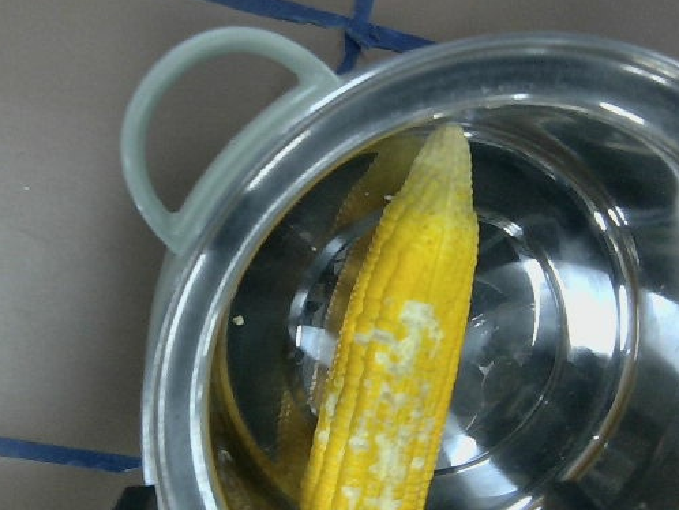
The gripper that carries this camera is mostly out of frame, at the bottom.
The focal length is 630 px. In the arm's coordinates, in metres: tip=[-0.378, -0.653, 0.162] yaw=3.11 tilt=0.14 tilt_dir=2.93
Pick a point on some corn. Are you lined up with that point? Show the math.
Corn: at (389, 389)
Going straight down, the gripper lands at: (288, 362)
Error right in the picture ~ 0.032 m
Error up in the picture ~ 0.003 m
Picture right, in the arm's axes = (cos(yaw), sin(yaw)) = (cos(3.11), sin(3.11)) = (-1.000, 0.032)
Picture up, in the arm's axes = (-sin(yaw), cos(yaw)) = (-0.032, -1.000)
Move = error right * picture right + error up * picture up = 0.032 * (-1.000, 0.032) + 0.003 * (-0.032, -1.000) = (-0.032, -0.002) m
Goal = tip + move = (-0.378, -0.653) + (-0.032, -0.002) = (-0.410, -0.655) m
Distance to move = sqrt((-0.032)**2 + (-0.002)**2) = 0.032 m
Lined up (within 0.02 m)? 0.032 >= 0.02, so no
